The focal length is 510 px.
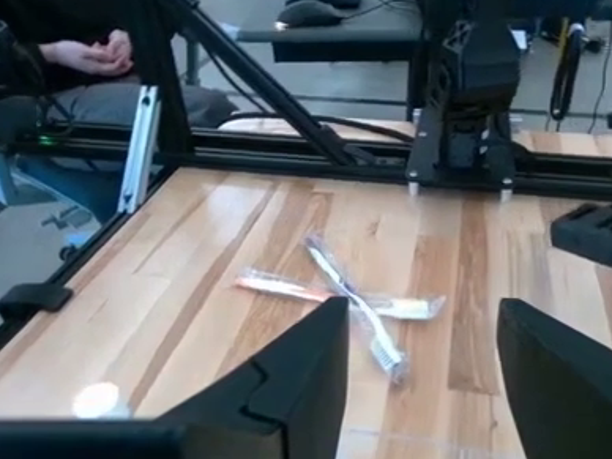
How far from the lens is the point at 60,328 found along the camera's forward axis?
0.47 metres

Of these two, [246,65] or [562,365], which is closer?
[562,365]

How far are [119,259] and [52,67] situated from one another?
2.933ft

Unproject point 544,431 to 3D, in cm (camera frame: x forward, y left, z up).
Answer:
(7.7, -3.8, -3.2)

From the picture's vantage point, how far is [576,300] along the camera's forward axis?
0.43 metres

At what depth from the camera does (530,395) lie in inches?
3.25

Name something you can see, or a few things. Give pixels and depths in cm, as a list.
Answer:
- table (210, 261): 52.4 cm

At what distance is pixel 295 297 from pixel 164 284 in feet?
0.42

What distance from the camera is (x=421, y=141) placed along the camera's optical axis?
631 mm

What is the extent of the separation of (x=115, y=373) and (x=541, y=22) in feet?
2.94

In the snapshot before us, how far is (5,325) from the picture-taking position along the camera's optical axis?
471mm

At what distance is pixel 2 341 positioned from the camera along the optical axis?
0.46 metres

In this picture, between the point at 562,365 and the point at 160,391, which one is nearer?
the point at 562,365

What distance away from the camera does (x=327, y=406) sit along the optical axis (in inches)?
3.22

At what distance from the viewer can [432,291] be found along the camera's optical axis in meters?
0.46

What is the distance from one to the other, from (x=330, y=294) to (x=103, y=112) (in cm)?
86.9

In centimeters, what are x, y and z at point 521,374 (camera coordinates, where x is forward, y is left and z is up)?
(8.7, -3.8, -2.6)

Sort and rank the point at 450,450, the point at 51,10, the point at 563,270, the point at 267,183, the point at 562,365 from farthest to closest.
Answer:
the point at 51,10, the point at 267,183, the point at 563,270, the point at 450,450, the point at 562,365
